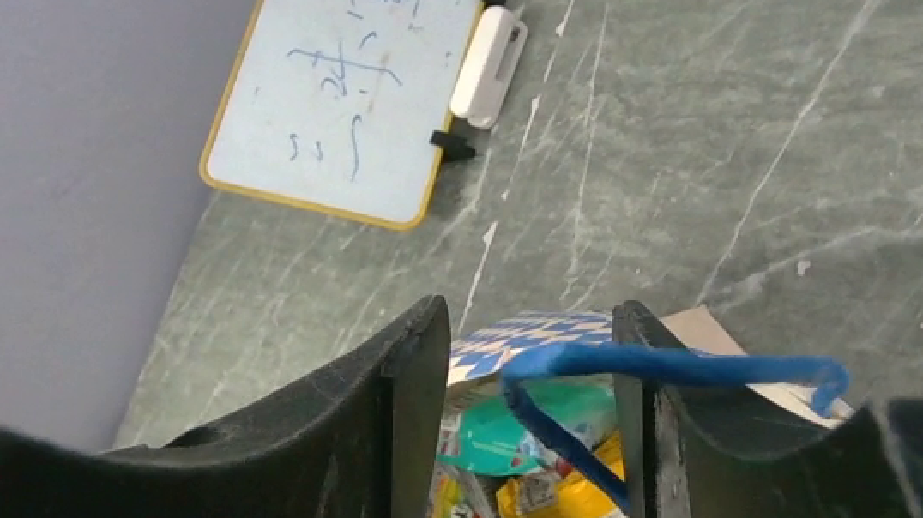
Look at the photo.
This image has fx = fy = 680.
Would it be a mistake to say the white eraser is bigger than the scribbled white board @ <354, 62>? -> yes
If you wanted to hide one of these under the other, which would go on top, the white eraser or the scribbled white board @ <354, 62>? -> the scribbled white board
